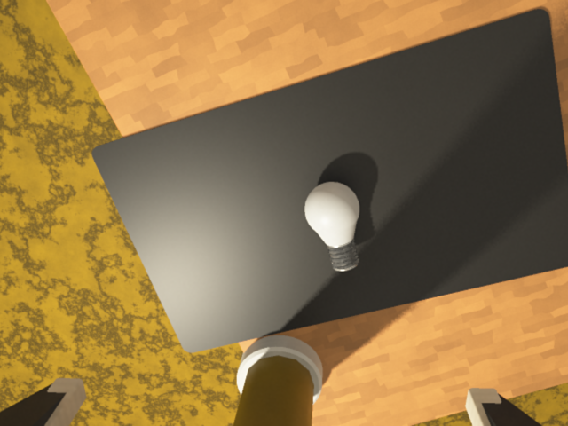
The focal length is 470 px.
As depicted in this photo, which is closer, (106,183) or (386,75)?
(386,75)

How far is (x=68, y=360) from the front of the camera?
57.61 inches

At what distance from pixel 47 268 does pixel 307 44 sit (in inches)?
47.58

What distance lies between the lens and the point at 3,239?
1.33 meters

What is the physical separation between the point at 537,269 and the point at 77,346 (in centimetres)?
135.8

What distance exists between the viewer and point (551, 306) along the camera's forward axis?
0.46 m

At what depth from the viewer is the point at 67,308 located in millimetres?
1394

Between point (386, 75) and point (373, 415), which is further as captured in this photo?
point (373, 415)

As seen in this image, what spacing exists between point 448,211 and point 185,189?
0.803 ft

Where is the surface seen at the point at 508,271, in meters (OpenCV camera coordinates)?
(0.216, 0.056, 0.444)

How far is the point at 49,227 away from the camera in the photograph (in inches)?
51.35

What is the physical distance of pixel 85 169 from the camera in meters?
1.23

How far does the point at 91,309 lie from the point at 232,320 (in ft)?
3.39

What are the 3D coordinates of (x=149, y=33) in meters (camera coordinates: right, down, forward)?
(-0.112, -0.151, 0.403)

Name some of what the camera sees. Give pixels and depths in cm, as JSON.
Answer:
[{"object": "bulb", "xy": [335, 222], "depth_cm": 39.3}]

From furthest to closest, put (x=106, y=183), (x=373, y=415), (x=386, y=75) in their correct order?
(x=373, y=415) > (x=106, y=183) > (x=386, y=75)

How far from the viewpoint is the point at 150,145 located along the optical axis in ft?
1.43

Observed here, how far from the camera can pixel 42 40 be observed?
44.36 inches
